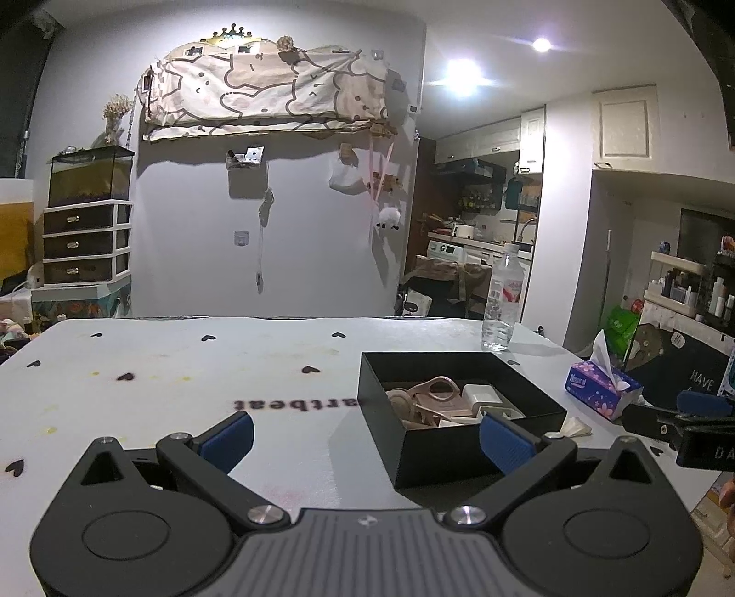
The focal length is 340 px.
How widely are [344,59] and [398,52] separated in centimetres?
24.8

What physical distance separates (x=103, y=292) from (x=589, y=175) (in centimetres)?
229.1

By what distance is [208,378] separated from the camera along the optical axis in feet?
1.481

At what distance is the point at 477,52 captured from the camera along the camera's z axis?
1.286m

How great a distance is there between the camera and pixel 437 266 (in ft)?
4.486

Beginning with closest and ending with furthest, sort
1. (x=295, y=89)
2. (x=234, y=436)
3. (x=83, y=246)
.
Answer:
(x=234, y=436)
(x=83, y=246)
(x=295, y=89)

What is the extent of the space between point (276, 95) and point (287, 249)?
612 mm

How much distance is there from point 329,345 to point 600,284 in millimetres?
1810

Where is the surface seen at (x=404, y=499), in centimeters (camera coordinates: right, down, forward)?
(3.3, 14.7, 28.3)

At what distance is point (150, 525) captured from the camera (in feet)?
0.160

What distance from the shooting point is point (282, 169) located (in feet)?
3.782

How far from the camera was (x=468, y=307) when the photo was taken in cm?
142.8

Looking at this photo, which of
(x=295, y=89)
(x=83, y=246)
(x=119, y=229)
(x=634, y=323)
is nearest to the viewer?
(x=83, y=246)

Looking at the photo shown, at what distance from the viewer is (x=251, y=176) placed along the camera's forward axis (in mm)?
1131

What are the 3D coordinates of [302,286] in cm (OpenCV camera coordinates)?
(-25.3, -19.2, 133.1)

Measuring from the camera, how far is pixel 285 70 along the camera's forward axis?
0.986m

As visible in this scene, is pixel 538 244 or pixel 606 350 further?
pixel 538 244

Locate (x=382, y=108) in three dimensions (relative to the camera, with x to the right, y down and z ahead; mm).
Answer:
(61, -862, 1096)

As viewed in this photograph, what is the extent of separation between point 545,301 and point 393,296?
3.520 ft

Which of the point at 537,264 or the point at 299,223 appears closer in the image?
the point at 299,223

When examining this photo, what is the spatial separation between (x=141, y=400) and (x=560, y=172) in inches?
87.24

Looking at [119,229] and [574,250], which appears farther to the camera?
[574,250]

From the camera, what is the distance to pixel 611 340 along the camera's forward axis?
166.3 centimetres
